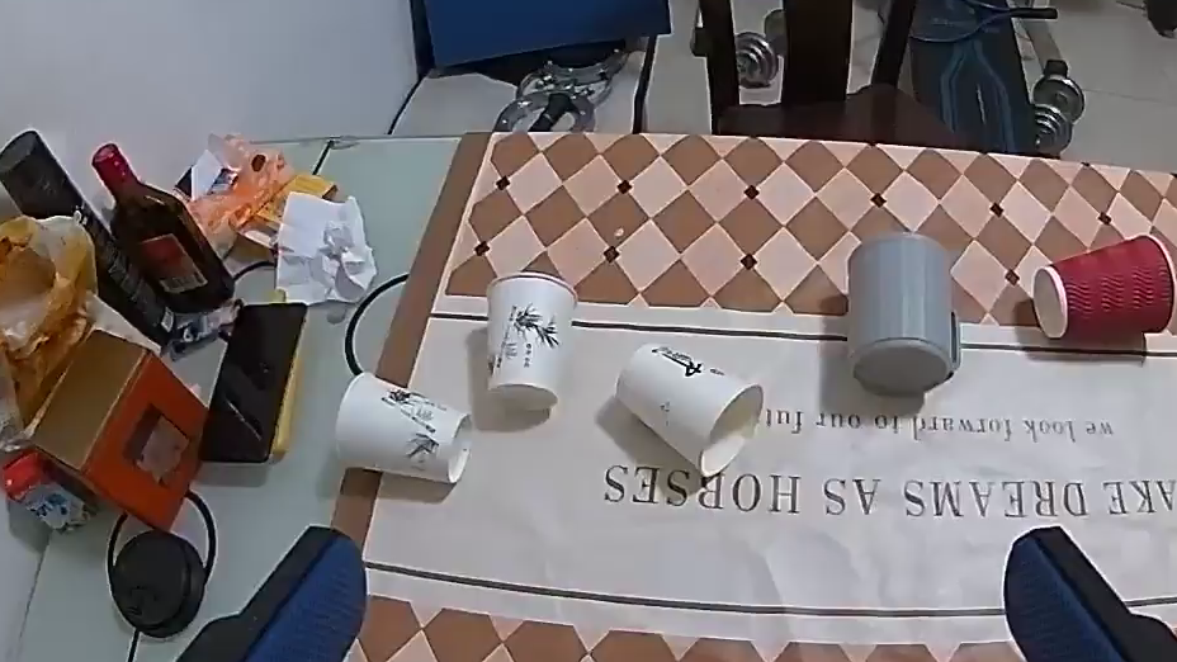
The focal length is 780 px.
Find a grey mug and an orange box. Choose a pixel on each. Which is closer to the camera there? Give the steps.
Grey mug: pixel (897, 316), depth ~ 56.5 cm
Orange box: pixel (122, 429), depth ~ 48.3 cm
Compare the depths: 48.3 < 56.5
Closer: orange box
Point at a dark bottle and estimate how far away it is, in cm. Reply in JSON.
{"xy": [159, 231], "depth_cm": 59.6}
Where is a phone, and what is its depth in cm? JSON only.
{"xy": [254, 381], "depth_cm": 61.0}
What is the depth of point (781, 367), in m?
0.627
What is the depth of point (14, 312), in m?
0.440
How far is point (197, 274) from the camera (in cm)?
64.5
